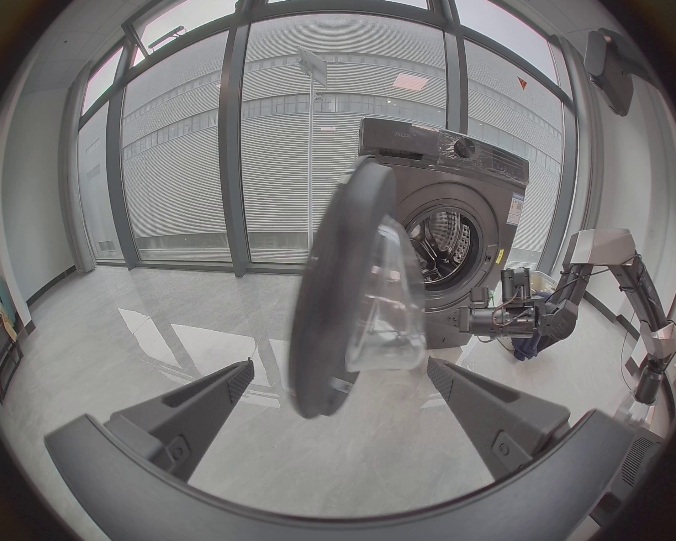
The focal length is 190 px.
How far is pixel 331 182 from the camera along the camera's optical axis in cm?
114.9

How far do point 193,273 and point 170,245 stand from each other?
16.22 inches

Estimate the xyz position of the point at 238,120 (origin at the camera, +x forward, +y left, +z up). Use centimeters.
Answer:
(94.1, 67.1, 101.9)

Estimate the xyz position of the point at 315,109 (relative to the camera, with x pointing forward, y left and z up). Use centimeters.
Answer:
(93.4, 14.3, 101.6)

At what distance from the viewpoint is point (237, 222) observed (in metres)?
1.188

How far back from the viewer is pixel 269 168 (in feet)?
3.653

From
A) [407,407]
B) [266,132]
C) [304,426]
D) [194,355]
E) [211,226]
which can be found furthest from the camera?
[211,226]

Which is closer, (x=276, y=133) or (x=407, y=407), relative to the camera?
(x=407, y=407)

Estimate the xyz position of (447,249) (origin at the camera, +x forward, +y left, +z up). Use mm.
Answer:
(728, -469, 89)

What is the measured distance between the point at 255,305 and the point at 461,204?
3.570 feet

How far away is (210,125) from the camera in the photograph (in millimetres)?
913

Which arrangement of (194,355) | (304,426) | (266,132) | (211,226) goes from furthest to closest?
(211,226) → (266,132) → (194,355) → (304,426)

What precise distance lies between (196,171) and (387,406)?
179.1cm

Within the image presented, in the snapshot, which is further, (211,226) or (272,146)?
(211,226)

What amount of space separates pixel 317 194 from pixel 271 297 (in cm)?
73.4

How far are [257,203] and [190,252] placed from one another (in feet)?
2.639

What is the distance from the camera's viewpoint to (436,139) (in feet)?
1.302

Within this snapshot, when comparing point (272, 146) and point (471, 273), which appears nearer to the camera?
point (471, 273)

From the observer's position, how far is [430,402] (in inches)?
21.15

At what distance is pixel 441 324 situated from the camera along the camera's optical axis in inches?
26.80

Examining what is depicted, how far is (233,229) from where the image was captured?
3.794ft

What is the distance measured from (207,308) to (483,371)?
147.0 centimetres

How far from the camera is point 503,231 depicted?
1.632 feet
